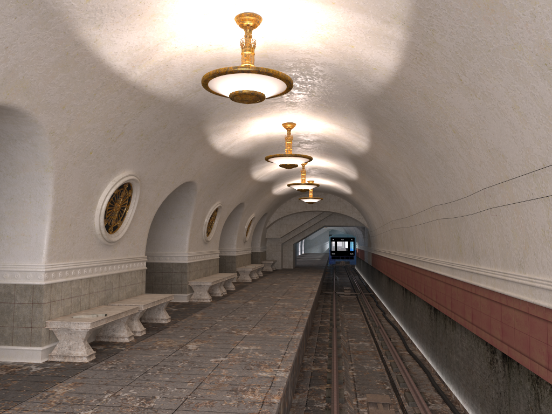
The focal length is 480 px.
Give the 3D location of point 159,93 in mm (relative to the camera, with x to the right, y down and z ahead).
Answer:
(-1603, -1565, 6595)

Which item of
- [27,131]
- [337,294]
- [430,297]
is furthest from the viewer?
[337,294]

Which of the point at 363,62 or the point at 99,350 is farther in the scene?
the point at 99,350

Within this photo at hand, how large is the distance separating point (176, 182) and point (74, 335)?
4333 mm

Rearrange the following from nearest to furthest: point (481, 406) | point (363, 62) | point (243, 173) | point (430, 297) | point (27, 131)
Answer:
point (27, 131)
point (363, 62)
point (481, 406)
point (430, 297)
point (243, 173)

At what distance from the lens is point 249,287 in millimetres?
15927

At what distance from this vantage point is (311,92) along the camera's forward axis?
25.6ft

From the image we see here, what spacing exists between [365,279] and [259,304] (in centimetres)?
2020

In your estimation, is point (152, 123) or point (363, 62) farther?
point (152, 123)

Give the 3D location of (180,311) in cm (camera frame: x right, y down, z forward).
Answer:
(-208, 227, 1040)

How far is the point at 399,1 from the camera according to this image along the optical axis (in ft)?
13.5

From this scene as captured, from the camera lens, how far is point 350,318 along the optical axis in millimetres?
16635

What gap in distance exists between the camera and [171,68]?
241 inches

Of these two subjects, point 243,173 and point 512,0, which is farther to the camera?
point 243,173

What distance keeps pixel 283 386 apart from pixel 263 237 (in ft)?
64.6

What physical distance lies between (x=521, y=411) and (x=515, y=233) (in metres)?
1.98

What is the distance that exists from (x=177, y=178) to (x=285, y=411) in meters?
5.72

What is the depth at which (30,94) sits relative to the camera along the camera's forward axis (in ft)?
15.7

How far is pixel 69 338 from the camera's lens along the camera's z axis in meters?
6.12

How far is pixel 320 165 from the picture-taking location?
1543cm

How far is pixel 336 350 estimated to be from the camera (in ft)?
34.2

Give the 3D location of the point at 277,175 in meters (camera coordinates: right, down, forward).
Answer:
(0.05, -1.09, 16.51)

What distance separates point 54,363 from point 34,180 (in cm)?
229
